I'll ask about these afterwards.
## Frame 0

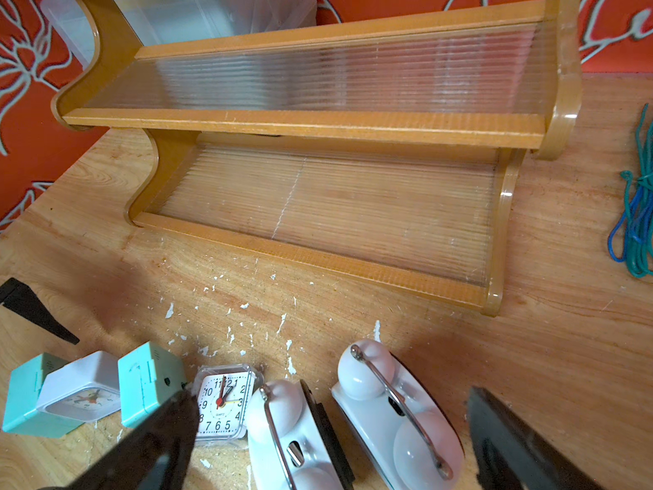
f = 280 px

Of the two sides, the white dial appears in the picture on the left.
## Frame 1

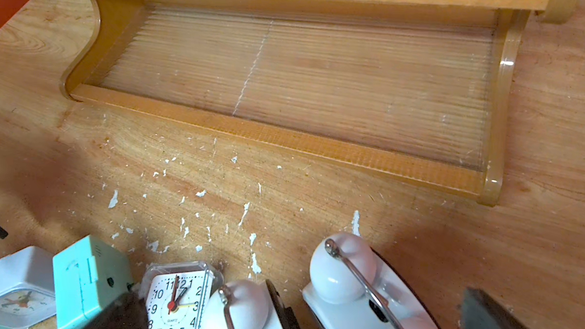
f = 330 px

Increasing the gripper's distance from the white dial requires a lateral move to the right.
